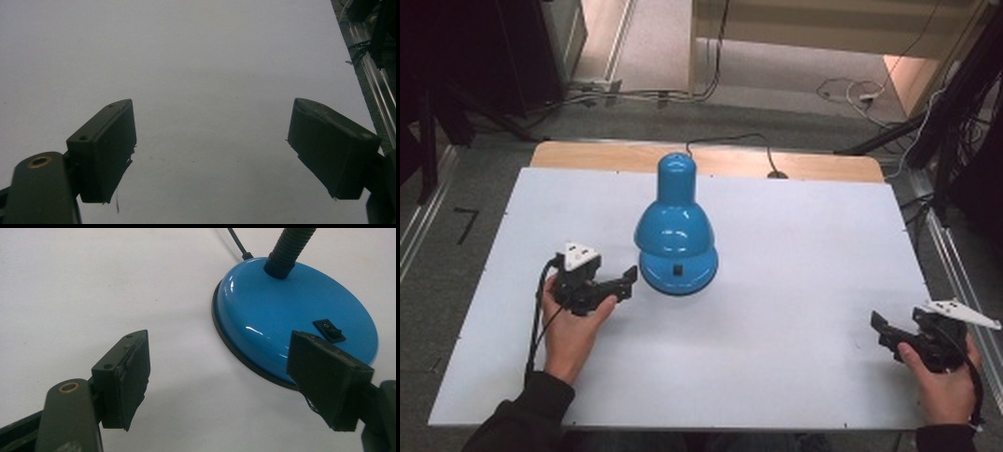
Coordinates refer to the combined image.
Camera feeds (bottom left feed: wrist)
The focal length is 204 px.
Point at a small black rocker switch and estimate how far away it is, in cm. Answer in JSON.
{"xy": [330, 330], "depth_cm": 14.6}
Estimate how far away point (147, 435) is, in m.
0.110
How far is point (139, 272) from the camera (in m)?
0.192
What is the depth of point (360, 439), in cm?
12.4
